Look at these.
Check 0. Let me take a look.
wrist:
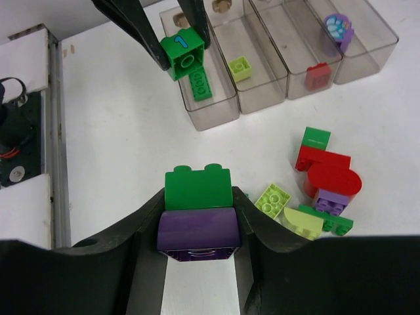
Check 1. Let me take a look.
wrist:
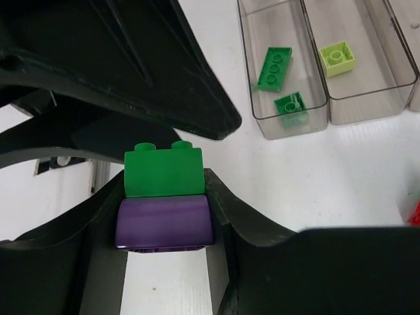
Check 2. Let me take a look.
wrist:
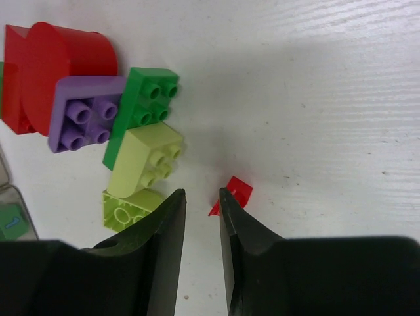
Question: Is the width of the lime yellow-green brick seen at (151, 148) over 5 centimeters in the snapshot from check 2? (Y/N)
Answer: N

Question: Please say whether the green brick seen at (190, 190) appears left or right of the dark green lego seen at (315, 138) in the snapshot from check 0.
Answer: left

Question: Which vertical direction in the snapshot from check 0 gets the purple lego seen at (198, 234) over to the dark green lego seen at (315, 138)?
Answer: up

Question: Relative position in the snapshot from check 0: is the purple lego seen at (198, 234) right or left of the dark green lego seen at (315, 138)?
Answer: left

